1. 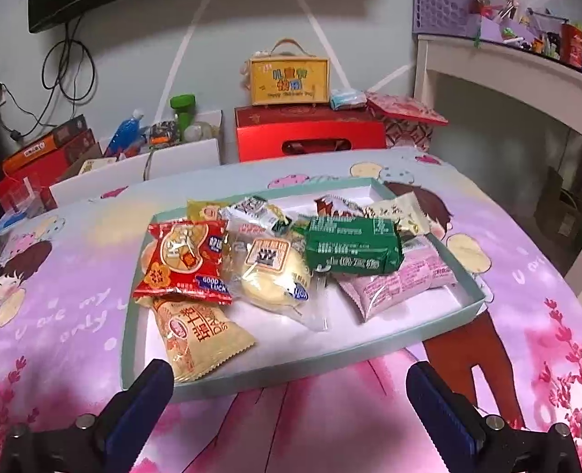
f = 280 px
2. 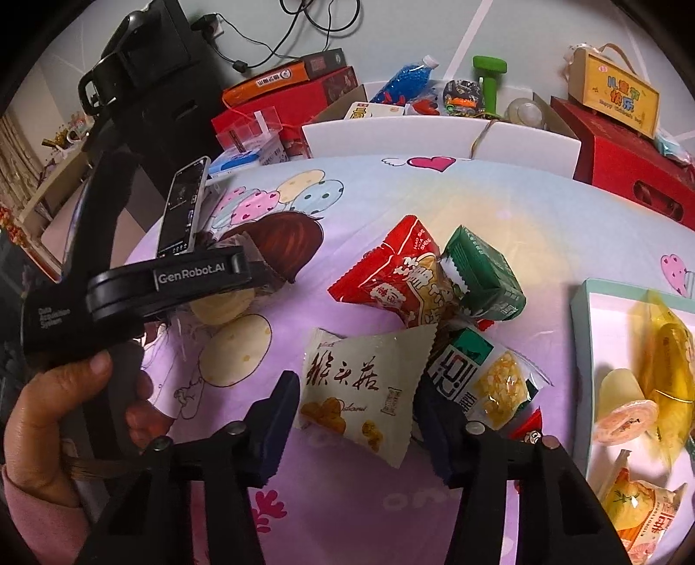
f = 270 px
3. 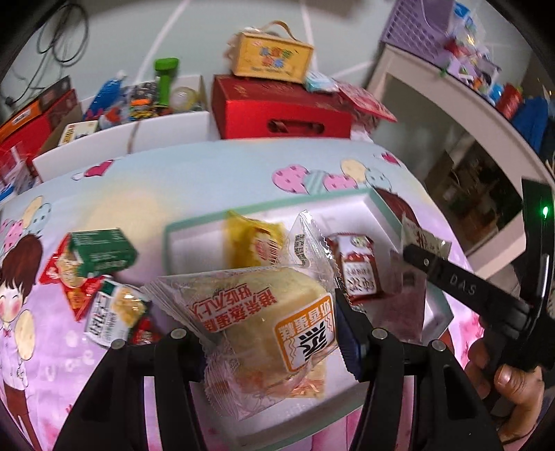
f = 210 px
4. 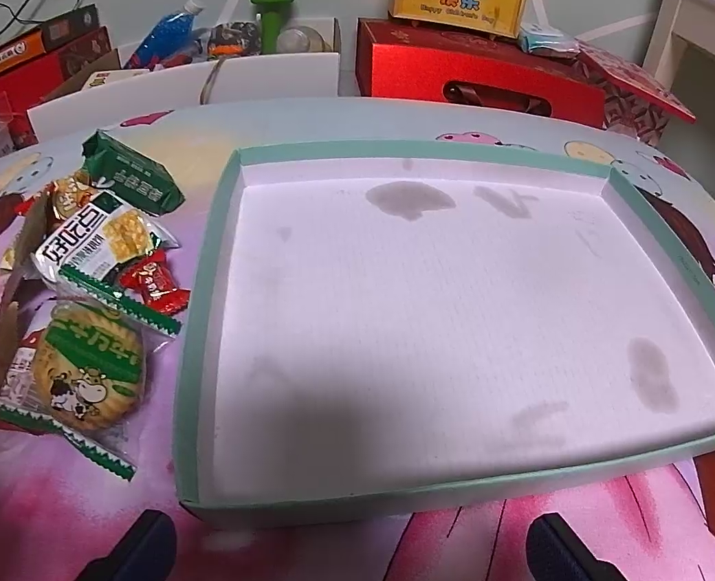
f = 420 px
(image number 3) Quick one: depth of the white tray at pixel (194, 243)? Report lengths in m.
0.222 m
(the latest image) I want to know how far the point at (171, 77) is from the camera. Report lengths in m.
0.418 m
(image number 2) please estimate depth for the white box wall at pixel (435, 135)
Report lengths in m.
0.286 m
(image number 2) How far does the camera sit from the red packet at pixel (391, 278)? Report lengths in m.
0.140 m
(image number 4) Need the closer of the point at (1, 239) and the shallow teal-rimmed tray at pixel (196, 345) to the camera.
the shallow teal-rimmed tray at pixel (196, 345)
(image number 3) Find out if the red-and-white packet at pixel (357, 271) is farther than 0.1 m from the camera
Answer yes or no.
yes
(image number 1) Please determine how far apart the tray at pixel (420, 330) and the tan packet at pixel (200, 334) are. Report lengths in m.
0.156 m
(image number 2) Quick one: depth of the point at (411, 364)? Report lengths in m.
0.107 m
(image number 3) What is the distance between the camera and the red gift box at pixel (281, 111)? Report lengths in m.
0.403 m
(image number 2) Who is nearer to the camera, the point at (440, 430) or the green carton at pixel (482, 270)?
the point at (440, 430)
